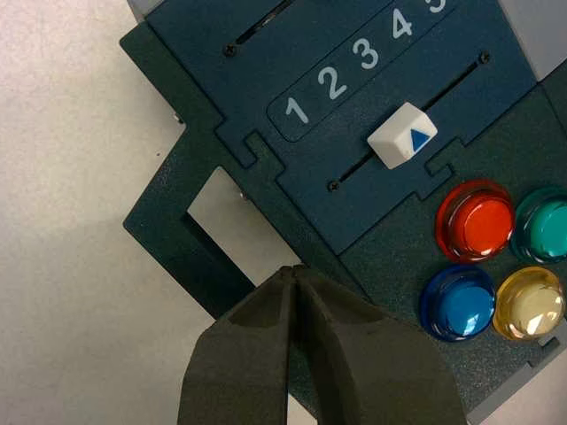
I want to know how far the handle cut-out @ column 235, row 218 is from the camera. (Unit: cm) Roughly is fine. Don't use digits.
Twenty-two centimetres
